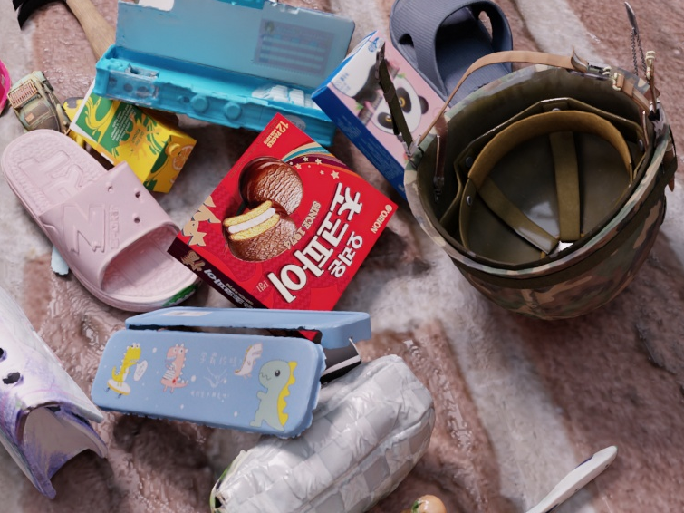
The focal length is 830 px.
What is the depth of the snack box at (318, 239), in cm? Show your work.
Edge pixels: (342, 163), (232, 303)
True size parallel to the image plane ≈ 14.9 cm
Size in the image = √((342 - 232)² + (303 - 163)²) = 178 px
Distance from the camera = focal length · true size / size in the image = 830 · 14.9 / 178 = 69.5 cm
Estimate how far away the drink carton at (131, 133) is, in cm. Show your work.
Edge pixels: (76, 101), (181, 170)
True size parallel to the image plane ≈ 12.0 cm
Size in the image = √((181 - 76)² + (170 - 101)²) = 126 px
Distance from the camera = focal length · true size / size in the image = 830 · 12.0 / 126 = 79.0 cm
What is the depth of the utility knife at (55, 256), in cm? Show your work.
Edge pixels: (75, 98), (62, 276)
True size parallel to the image plane ≈ 17.4 cm
Size in the image = √((75 - 62)² + (276 - 98)²) = 178 px
Distance from the camera = focal length · true size / size in the image = 830 · 17.4 / 178 = 81.1 cm
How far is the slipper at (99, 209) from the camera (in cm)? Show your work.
Edge pixels: (29, 131), (172, 305)
True size parallel to the image plane ≈ 20.0 cm
Size in the image = √((172 - 29)² + (305 - 131)²) = 225 px
Distance from the camera = focal length · true size / size in the image = 830 · 20.0 / 225 = 73.8 cm
